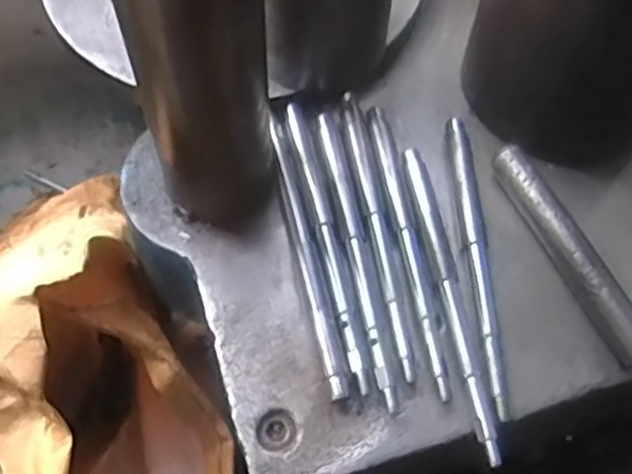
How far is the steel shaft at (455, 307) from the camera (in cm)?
37.9
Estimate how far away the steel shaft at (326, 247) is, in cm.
39.5
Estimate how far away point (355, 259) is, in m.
0.389
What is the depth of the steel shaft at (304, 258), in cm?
39.1
